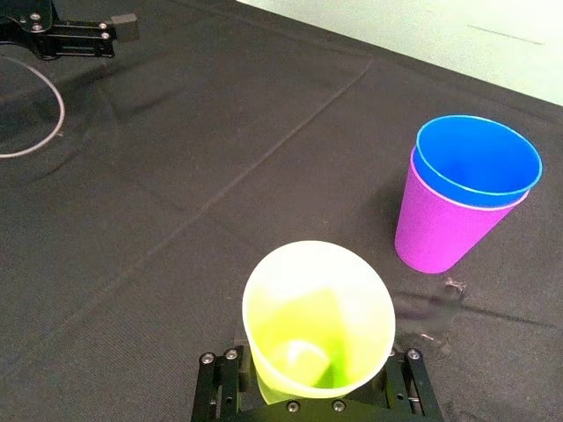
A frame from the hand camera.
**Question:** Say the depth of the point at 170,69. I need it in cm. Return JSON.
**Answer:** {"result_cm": 42.3}

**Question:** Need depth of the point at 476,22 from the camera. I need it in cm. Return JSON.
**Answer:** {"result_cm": 59.2}

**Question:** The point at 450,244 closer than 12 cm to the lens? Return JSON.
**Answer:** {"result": false}

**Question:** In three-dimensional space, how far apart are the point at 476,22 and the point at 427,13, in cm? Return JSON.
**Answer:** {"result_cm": 8.7}

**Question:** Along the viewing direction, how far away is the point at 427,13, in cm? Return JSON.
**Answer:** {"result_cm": 63.2}

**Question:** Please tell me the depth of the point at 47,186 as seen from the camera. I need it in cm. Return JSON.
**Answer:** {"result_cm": 29.8}

